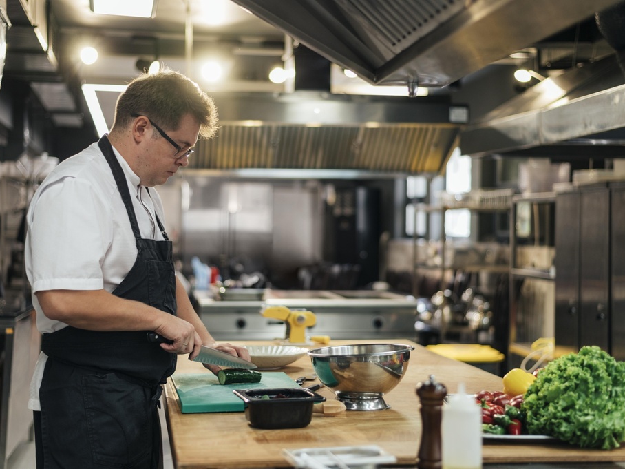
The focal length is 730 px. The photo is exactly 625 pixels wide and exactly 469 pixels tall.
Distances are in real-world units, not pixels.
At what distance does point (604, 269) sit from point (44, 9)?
3.90 meters

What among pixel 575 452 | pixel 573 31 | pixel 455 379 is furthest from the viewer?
pixel 573 31

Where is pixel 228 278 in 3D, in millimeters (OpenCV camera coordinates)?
(-1115, 582, 9642)

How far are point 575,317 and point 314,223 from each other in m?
9.00

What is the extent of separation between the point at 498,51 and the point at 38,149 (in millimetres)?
8834

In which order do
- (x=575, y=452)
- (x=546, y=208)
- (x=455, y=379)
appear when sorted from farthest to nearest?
(x=546, y=208), (x=455, y=379), (x=575, y=452)

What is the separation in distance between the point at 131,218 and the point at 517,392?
1185 millimetres

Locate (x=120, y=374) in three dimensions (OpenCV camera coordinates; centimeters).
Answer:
(-53, 39, 201)

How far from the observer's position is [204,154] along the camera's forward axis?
18.6ft

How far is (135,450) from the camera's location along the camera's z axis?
78.9 inches

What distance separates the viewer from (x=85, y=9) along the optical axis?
17.8ft

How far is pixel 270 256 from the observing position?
1358cm

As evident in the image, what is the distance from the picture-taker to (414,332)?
18.1 feet

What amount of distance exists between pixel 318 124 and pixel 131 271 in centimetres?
319

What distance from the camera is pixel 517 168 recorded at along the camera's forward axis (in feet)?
27.9

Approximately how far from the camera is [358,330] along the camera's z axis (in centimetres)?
533

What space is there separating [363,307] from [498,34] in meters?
3.79

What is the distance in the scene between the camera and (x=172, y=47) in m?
6.44

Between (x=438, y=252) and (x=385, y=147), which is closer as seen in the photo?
(x=385, y=147)

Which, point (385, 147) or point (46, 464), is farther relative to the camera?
point (385, 147)

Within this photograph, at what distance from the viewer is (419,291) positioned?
31.7 ft

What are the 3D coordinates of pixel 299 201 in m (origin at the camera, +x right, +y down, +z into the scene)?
(-0.24, -0.62, 13.74)

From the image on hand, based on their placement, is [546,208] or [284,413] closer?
[284,413]
